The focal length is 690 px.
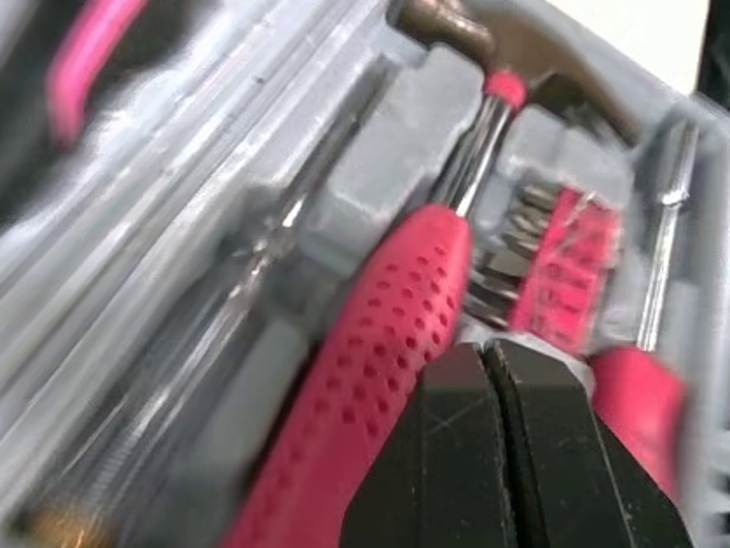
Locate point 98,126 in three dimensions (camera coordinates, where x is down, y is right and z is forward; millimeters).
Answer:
(-26, -47, 129)

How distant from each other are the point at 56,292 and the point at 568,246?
10.7cm

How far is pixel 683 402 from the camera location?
0.147 m

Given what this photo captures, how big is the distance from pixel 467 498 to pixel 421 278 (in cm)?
8.0

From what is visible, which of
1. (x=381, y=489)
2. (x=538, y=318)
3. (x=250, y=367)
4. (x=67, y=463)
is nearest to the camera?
(x=381, y=489)

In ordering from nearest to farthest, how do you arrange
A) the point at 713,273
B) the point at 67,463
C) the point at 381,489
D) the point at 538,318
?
the point at 381,489 → the point at 67,463 → the point at 538,318 → the point at 713,273

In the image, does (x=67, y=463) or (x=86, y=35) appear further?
(x=86, y=35)

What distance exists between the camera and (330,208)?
0.470ft

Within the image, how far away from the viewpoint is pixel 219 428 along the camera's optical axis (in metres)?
0.116

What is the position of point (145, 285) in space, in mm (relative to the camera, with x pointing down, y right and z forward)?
(2, -35, 115)

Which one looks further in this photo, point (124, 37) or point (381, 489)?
point (124, 37)

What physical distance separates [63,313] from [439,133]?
9.2 centimetres

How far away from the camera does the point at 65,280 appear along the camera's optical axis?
0.111 m

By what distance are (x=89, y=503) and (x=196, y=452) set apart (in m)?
0.018

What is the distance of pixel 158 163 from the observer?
0.419 feet

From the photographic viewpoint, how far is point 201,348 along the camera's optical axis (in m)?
0.120

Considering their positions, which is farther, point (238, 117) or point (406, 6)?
point (406, 6)

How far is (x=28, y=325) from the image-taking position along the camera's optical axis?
10.6 centimetres

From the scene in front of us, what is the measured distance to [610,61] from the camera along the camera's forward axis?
0.653 ft

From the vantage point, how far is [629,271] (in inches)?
6.66

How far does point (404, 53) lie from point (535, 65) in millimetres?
38

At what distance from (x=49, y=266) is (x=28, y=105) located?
1.18 inches

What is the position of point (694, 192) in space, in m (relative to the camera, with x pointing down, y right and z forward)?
(-0.024, 0.096, 0.194)
